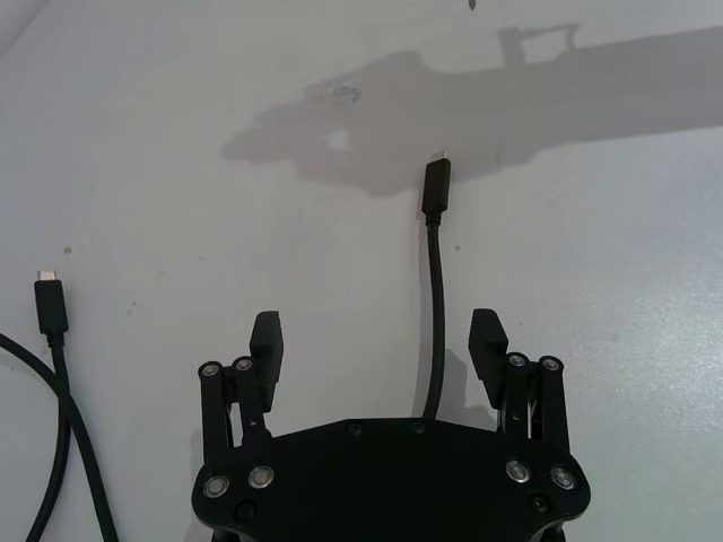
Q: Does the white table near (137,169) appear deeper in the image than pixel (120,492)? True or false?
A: True
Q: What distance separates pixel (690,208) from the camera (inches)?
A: About 8.0in.
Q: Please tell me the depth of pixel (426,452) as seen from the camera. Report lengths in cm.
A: About 10.6cm.
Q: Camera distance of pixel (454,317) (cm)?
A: The depth is 20.5cm.
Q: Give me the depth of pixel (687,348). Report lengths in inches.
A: It's roughly 7.2in from the lens.
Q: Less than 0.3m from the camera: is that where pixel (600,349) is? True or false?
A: True
